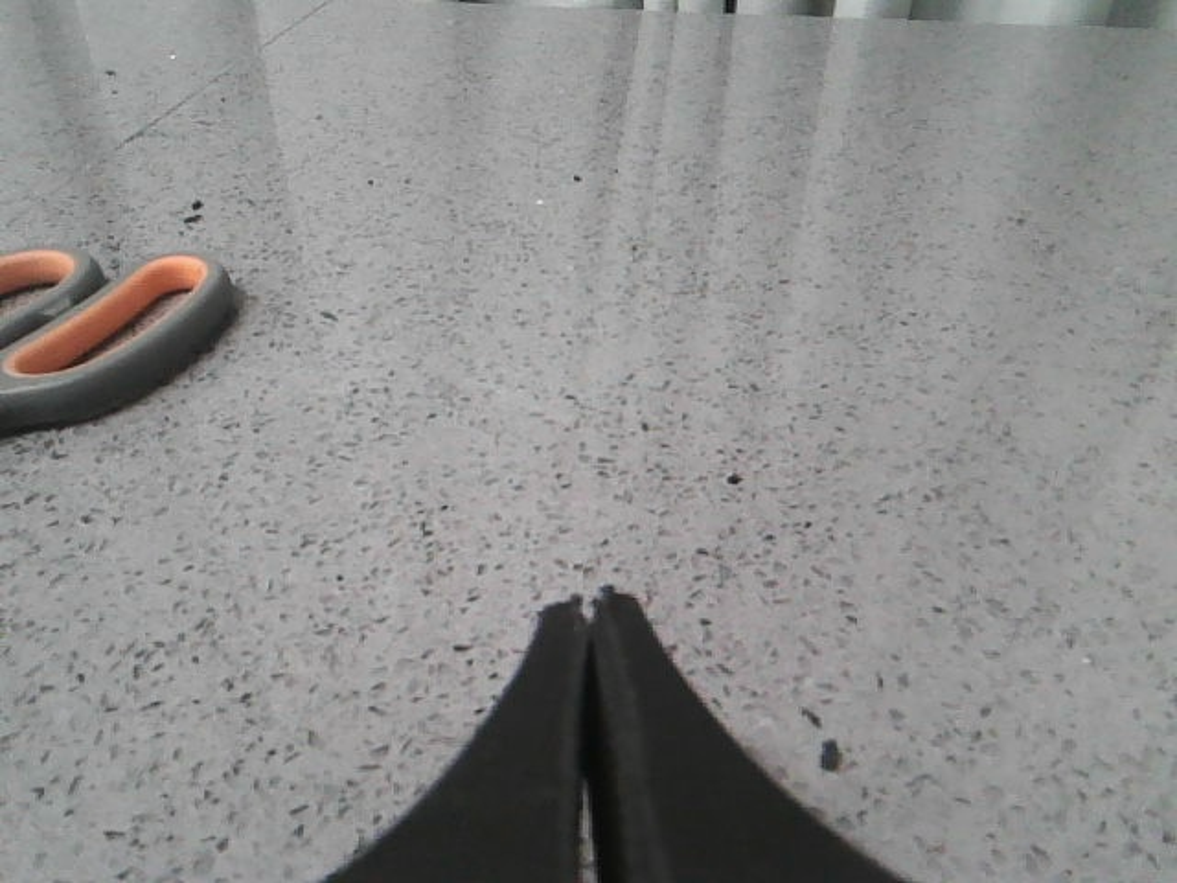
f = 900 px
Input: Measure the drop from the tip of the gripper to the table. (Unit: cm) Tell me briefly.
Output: The tips are 3.9cm up.
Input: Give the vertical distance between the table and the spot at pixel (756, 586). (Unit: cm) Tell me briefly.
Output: It's 0.0cm up.
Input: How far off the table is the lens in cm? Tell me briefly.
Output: The camera is at 13.5cm.
